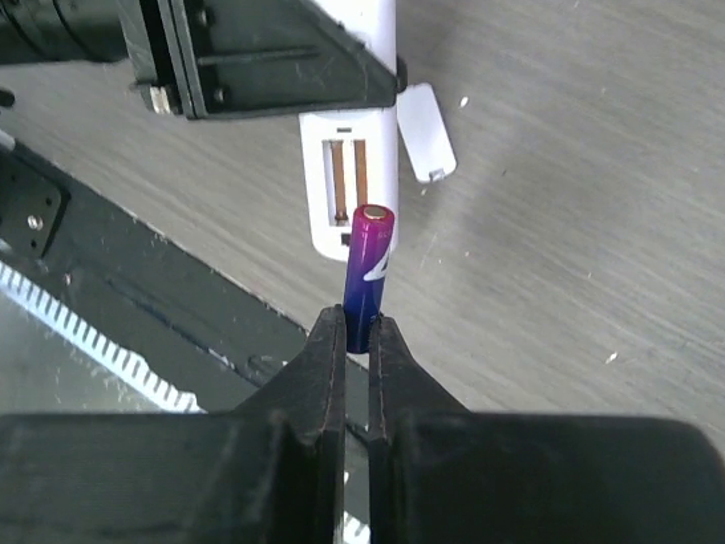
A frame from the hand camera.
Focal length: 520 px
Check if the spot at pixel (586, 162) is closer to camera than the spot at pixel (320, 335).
No.
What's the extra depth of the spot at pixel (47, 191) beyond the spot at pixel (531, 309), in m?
0.086
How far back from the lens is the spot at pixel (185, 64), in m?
0.198
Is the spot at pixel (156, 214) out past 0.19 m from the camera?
Yes.
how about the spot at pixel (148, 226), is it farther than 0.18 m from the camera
Yes.
